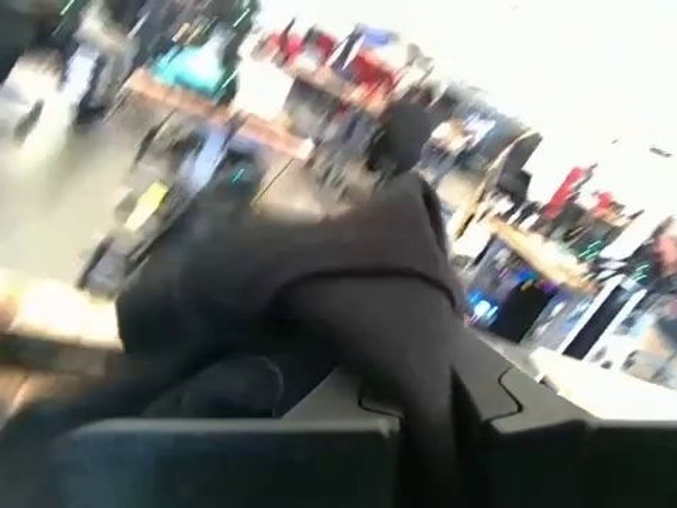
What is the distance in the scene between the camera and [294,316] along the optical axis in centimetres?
10.0

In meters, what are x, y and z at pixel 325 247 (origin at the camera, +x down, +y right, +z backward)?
(-0.001, -0.003, -0.105)

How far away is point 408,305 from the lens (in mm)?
93

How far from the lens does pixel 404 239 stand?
0.10 m

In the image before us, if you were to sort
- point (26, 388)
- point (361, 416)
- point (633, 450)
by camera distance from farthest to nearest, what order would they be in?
point (26, 388), point (361, 416), point (633, 450)

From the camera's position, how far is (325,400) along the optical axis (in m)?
0.06

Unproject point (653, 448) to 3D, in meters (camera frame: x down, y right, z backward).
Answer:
(0.015, 0.024, -0.033)

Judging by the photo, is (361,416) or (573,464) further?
(361,416)

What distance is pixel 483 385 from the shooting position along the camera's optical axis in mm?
65

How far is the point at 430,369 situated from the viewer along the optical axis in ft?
0.25

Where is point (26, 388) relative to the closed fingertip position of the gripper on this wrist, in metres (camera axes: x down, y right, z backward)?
(0.147, -0.401, -0.472)

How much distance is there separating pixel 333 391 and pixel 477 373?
0.02 meters

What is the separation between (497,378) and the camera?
0.07m

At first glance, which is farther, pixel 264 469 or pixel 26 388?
pixel 26 388

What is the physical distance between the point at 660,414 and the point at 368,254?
1.57 metres

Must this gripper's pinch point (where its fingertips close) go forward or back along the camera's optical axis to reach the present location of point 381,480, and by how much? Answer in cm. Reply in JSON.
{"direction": "back", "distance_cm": 7.2}

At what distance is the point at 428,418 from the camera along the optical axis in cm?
7.0

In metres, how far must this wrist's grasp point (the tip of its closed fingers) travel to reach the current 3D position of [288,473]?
0.07

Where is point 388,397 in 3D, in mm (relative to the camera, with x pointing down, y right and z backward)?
(20, 7, -63)

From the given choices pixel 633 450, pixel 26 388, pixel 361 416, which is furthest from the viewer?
pixel 26 388

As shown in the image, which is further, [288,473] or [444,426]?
[444,426]

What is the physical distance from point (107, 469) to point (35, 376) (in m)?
0.69

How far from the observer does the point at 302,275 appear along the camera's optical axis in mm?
101

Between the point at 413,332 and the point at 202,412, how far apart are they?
0.178ft
